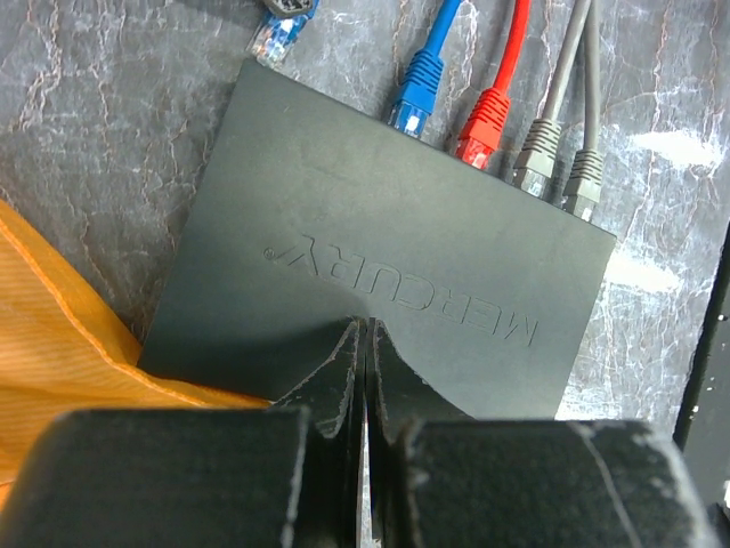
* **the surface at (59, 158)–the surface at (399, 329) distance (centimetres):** 12.4
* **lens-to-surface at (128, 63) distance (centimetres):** 14.5
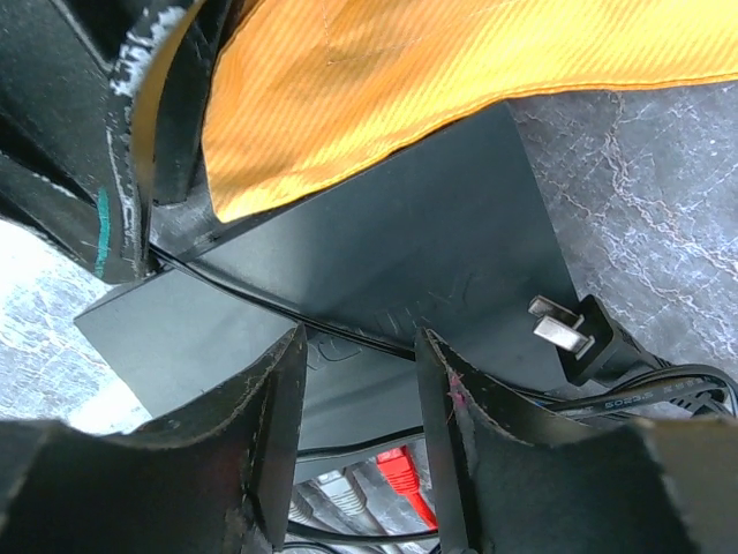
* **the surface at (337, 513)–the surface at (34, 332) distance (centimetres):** 16.0
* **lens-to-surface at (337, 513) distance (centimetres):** 22.2
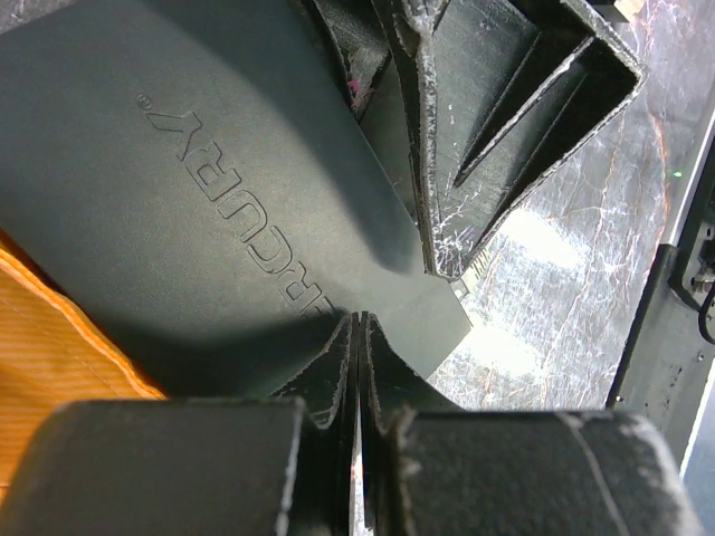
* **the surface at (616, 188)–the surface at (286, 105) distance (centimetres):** 22.8
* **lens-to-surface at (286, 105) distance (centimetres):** 13.7
